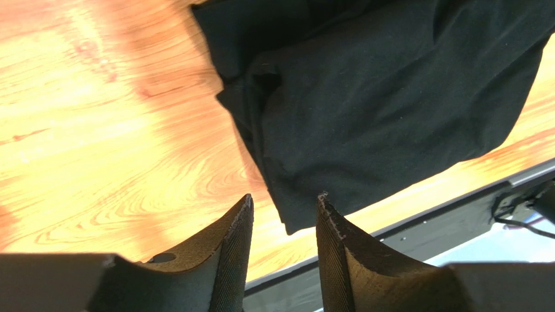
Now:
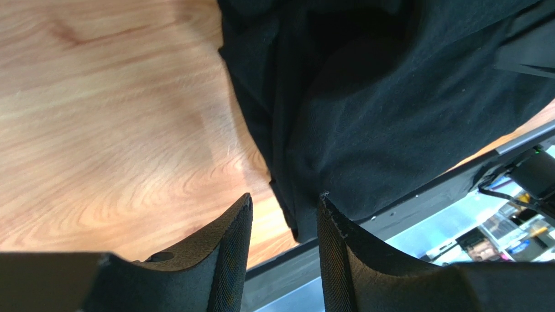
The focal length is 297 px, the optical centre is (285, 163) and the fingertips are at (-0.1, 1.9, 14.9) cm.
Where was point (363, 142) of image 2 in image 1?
[325, 155]
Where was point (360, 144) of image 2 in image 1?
[324, 156]
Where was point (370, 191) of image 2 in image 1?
[340, 194]
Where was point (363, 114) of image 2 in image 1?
[315, 132]
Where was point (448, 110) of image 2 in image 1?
[393, 132]
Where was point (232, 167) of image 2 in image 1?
[240, 175]
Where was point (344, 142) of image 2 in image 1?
[309, 154]
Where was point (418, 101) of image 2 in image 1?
[362, 125]
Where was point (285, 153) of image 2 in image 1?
[263, 159]
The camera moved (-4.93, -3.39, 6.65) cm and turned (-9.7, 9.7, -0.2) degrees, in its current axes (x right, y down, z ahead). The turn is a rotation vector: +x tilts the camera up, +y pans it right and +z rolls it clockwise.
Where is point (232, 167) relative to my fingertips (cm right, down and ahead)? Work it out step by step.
Match in image 1: (240, 175)
Lens distortion: small
With the camera's turn undone = (240, 175) rotated by (9.7, -9.7, 0.2) degrees = (186, 124)
Shift in x = 186 - 232 = -46 px
Pixels from centre = 186 - 285 = -99 px
Depth = (focal length * move right - pixels from centre * move ahead) / shift = (297 * (-4.93) - (-99) * 6.65) / (-46) = (-1464.21 - (-658.35)) / (-46) = -805.86 / (-46) = 17.5 cm
Right of the camera = (x - centre x) * depth / focal length = (232 - 285) * 17.5 / 297 = -3.1 cm
Down from the camera = (y - centre y) * depth / focal length = (167 - 163) * 17.5 / 297 = 0.2 cm
From the fingertips = (right, down, depth) - fingertips = (-3.1, 0.2, 17.5) - (-0.1, 1.9, 14.9) = (-3.0, -1.7, 2.6) cm
Is that point where the fingertips would close? no
